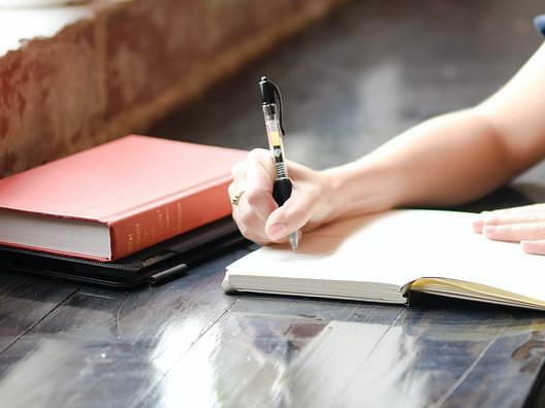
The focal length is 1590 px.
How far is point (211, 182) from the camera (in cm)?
130.8
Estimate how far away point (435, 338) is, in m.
1.107
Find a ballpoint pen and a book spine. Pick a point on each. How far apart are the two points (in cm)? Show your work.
Ballpoint pen: at (277, 144), depth ~ 123.5 cm
Book spine: at (168, 219), depth ~ 126.2 cm
Difference in the image plane ~ 10.4 cm
Depth difference = 126.2 - 123.5 = 2.7 cm
Distance = sqrt(difference in the image plane**2 + depth difference**2) = sqrt(10.4**2 + 2.7**2) = 10.7 cm
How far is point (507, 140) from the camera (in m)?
1.434
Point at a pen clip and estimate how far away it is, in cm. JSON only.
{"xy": [271, 98], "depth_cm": 123.9}
